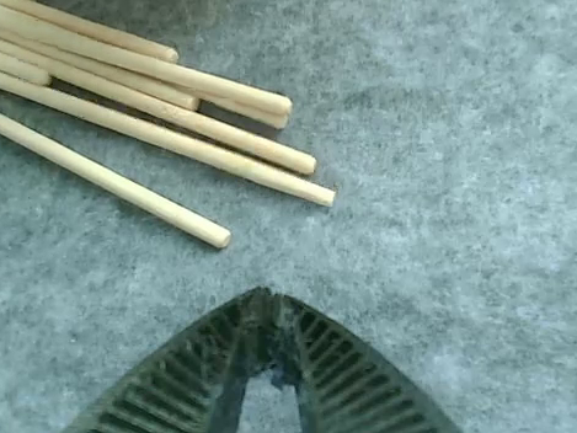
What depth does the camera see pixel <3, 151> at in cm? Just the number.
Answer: 18.1
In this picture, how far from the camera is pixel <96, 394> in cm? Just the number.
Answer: 15.3
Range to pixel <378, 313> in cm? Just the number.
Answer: 14.7
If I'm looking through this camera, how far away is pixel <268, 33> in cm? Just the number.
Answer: 17.8
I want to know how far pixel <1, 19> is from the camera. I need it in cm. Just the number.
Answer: 18.7
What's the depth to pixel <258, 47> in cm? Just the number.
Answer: 17.8
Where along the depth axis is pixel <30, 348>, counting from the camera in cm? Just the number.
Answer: 15.9
